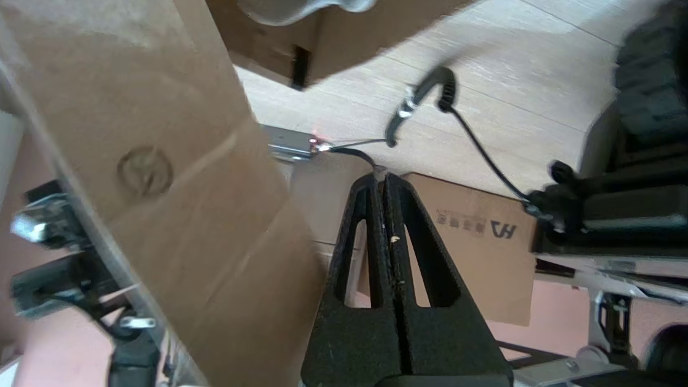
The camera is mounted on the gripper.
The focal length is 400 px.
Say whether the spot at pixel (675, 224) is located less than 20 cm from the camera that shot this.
no
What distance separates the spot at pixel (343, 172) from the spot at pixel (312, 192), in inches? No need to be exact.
about 4 in
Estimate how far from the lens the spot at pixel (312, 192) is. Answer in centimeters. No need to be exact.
about 113 cm
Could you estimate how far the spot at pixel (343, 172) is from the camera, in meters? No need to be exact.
about 1.14 m
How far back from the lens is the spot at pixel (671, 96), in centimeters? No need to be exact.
about 32 cm
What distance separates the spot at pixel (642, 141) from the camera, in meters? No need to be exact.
about 0.35 m
